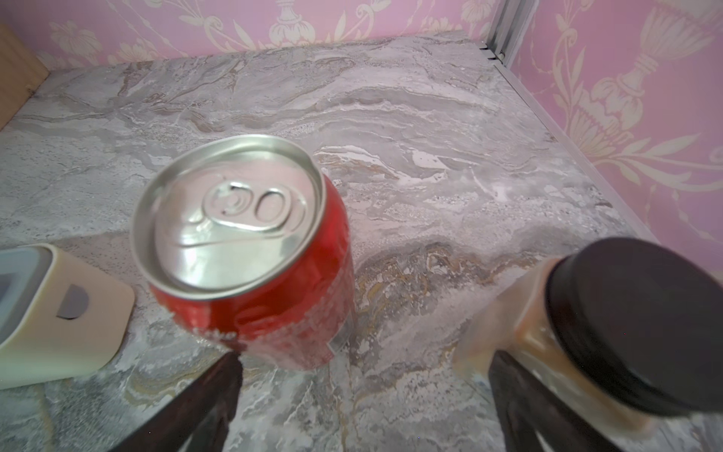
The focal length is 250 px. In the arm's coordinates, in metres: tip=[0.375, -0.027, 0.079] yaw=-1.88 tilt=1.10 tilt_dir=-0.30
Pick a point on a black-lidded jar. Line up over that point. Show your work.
Black-lidded jar: at (610, 324)
Where the gripper would land: (364, 386)
Gap right in the image: about 0.065 m
Gap up in the image: about 0.004 m
Image right, in the arm's axes = (cos(yaw), sin(yaw)) = (cos(-1.88), sin(-1.88)) = (-0.304, -0.953)
Image up, in the arm's axes = (-sin(yaw), cos(yaw)) = (0.953, -0.304)
Move = gap right * image right + gap up * image up = 0.065 * (-0.304, -0.953) + 0.004 * (0.953, -0.304) = (-0.016, -0.063) m
Goal = tip + move = (0.375, -0.027) + (-0.016, -0.063) = (0.359, -0.090) m
Length of the move = sqrt((-0.016)^2 + (-0.063)^2) = 0.065 m
Lined up to begin with (within 0.02 m)? 0.065 >= 0.02, so no
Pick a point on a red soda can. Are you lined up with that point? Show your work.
Red soda can: at (250, 243)
Where the gripper would land: (364, 386)
Gap right in the image: about -0.029 m
Gap up in the image: about 0.018 m
Image right, in the arm's axes = (cos(yaw), sin(yaw)) = (cos(-1.88), sin(-1.88)) = (-0.304, -0.953)
Image up, in the arm's axes = (-sin(yaw), cos(yaw)) = (0.953, -0.304)
Move = gap right * image right + gap up * image up = -0.029 * (-0.304, -0.953) + 0.018 * (0.953, -0.304) = (0.026, 0.022) m
Goal = tip + move = (0.375, -0.027) + (0.026, 0.022) = (0.401, -0.005) m
Length of the move = sqrt(0.026^2 + 0.022^2) = 0.034 m
Lined up (within 0.02 m)? 0.034 >= 0.02, so no
